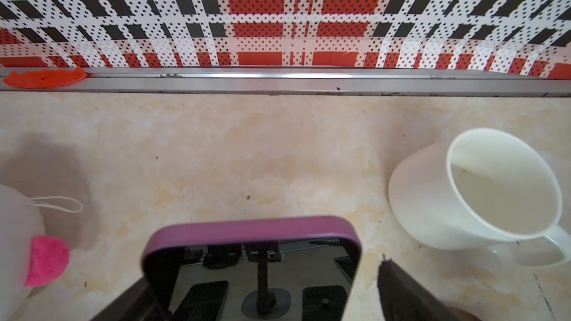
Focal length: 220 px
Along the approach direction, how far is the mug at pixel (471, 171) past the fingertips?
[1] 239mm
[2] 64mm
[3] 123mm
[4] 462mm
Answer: 3
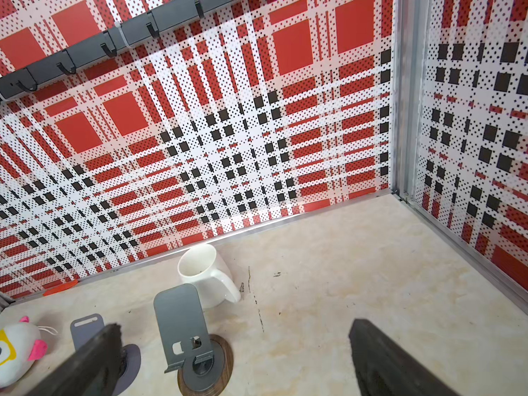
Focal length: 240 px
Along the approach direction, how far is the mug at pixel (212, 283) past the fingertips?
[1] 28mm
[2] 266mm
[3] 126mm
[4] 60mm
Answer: 2
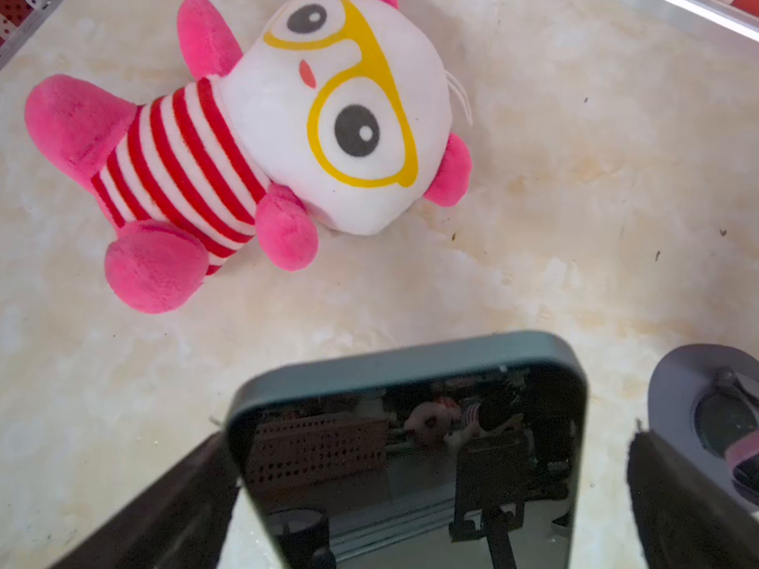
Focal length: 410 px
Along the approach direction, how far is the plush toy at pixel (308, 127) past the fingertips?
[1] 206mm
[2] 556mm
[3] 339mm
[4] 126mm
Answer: 4
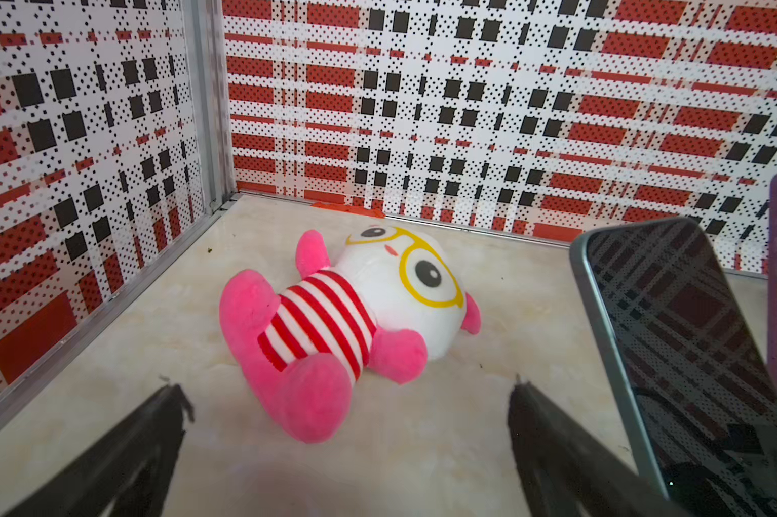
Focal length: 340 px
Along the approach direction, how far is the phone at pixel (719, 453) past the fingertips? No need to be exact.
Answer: 10mm.
